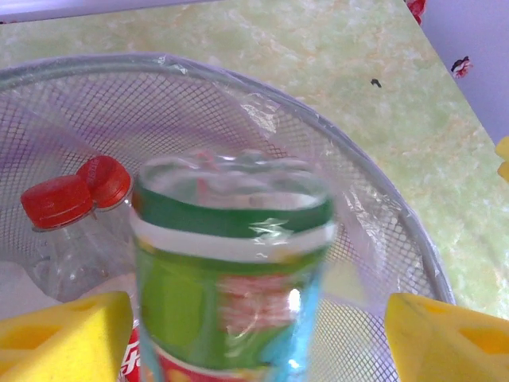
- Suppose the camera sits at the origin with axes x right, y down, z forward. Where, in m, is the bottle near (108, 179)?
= (-0.085, -0.007, 0.181)
